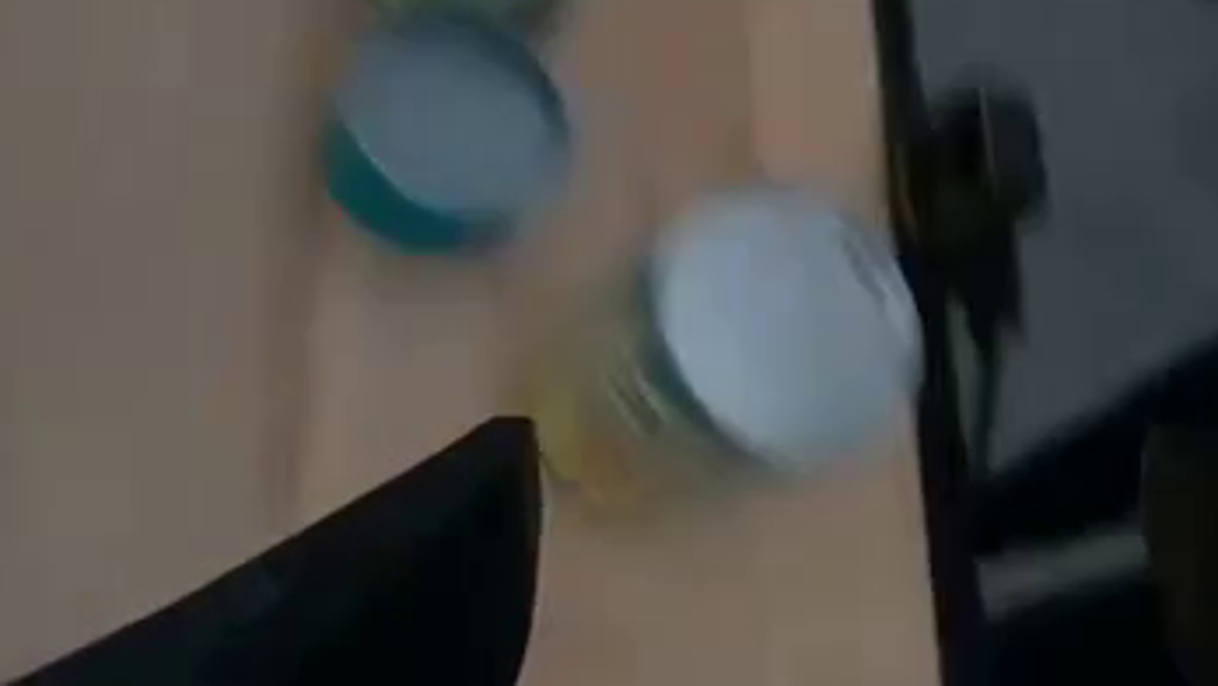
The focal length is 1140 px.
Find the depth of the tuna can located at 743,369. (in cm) 24.6 cm.
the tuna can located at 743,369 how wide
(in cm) 6.0 cm.
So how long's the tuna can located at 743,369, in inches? 3.6 in.
